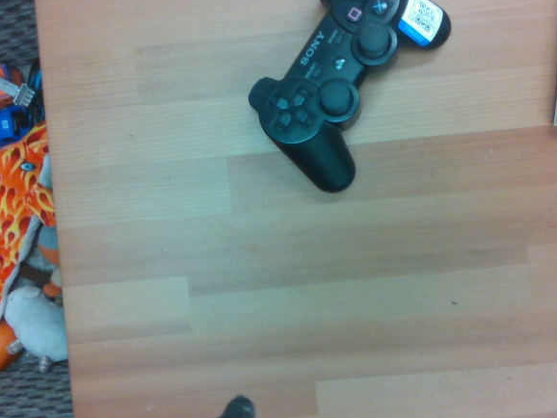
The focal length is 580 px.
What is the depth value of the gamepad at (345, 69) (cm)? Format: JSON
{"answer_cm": 39.1}
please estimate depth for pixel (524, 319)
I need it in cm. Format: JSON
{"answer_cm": 43.4}
